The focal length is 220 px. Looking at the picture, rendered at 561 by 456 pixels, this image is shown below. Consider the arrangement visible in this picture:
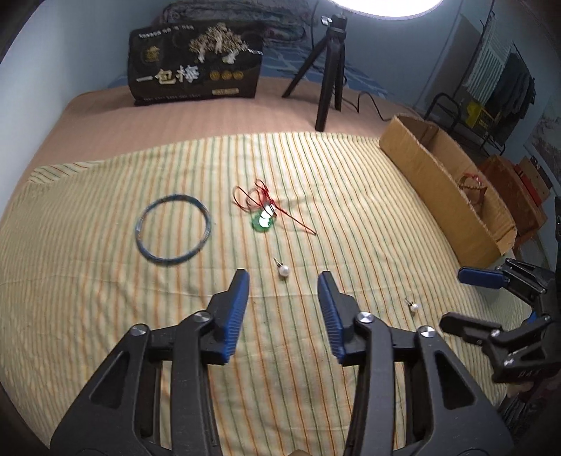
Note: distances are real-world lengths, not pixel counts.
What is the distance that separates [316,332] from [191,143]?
9.41 inches

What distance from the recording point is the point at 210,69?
27.8 cm

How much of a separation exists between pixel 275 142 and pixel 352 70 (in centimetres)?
88.4

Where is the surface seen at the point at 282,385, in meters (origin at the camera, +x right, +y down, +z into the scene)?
(0.001, 0.112, 0.117)

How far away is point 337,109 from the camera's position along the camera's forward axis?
0.384 metres

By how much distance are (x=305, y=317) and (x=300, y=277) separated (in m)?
0.033

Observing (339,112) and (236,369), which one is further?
(339,112)

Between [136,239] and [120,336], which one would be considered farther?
[136,239]

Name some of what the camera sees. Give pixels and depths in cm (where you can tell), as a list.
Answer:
- blue wire hoop (174, 230)
- glossy black bag (196, 63): 26.4 cm
- plain tan sheet (175, 119): 26.9 cm
- black tripod (329, 70): 26.6 cm

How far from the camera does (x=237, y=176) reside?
0.218 metres

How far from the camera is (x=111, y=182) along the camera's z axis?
0.180m

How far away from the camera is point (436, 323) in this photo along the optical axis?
0.158 m

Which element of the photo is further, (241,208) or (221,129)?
(221,129)

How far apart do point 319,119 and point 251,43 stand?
17.7cm

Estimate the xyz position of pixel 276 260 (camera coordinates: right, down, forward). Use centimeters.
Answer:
(-0.4, 3.1, 17.3)

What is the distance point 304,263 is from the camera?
0.174 m

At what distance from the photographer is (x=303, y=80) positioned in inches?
17.64

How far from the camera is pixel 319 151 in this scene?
27.0 centimetres
